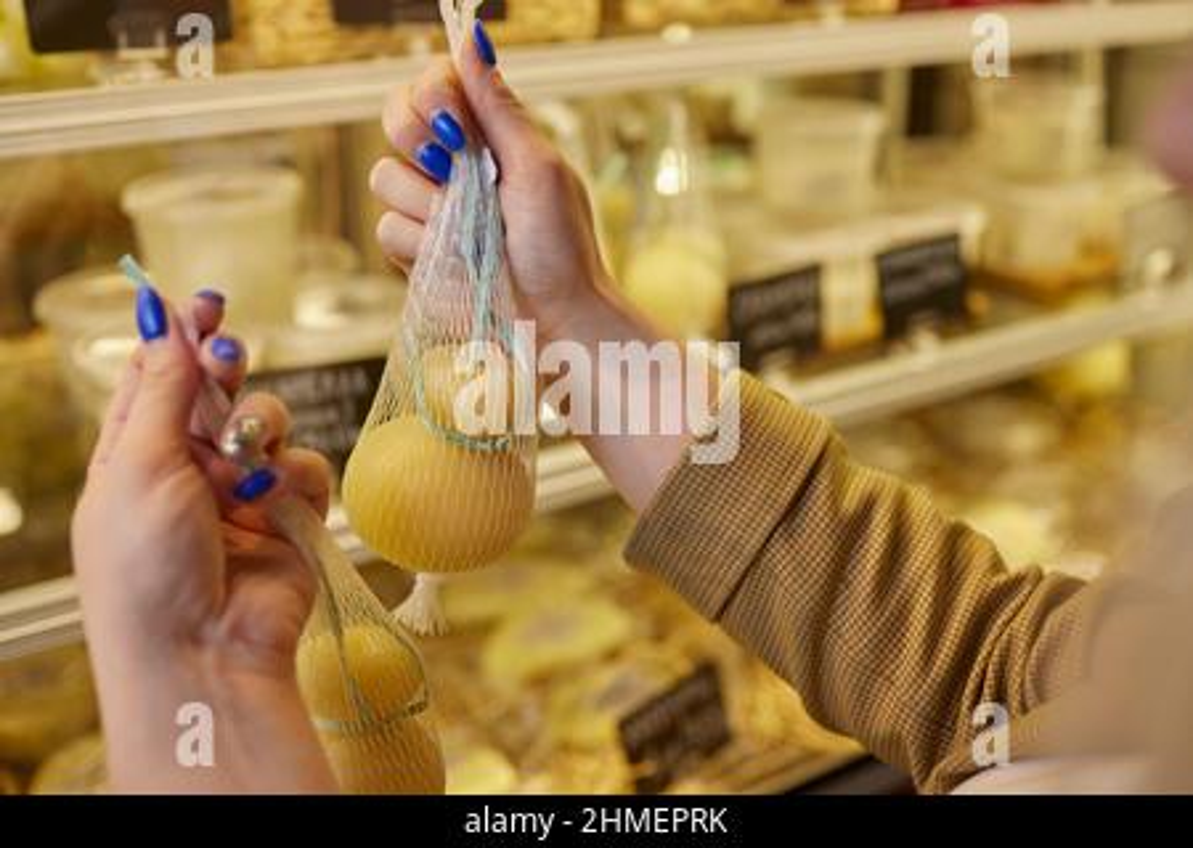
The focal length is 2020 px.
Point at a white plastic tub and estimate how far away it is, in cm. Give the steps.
Location: (221, 237)
Endpoints: (125, 189), (295, 271)
Apparent span = sqrt((295 - 125)^2 + (271 - 189)^2) = 189 px
True span ≈ 12.5 cm
Depth = focal length * true span / apparent span = 2020 * 12.5 / 189 = 133.6 cm
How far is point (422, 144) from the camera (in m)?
0.99
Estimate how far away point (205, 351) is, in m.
0.89
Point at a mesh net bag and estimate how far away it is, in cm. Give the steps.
Location: (343, 639)
Endpoints: (131, 258), (417, 793)
Apparent span = sqrt((417 - 131)^2 + (793 - 258)^2) = 607 px
True span ≈ 28.4 cm
Depth = focal length * true span / apparent span = 2020 * 28.4 / 607 = 94.5 cm
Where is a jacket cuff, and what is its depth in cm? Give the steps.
Location: (730, 502)
Endpoints: (669, 584), (799, 409)
Apparent span = sqrt((799 - 669)^2 + (584 - 409)^2) = 218 px
True span ≈ 11.6 cm
Depth = focal length * true span / apparent span = 2020 * 11.6 / 218 = 107.5 cm
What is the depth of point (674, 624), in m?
1.66
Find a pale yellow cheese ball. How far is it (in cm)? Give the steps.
Location: (436, 499)
Endpoints: (345, 475), (528, 520)
Apparent span = sqrt((528 - 345)^2 + (520 - 475)^2) = 188 px
True span ≈ 9.0 cm
Depth = focal length * true span / apparent span = 2020 * 9.0 / 188 = 96.7 cm
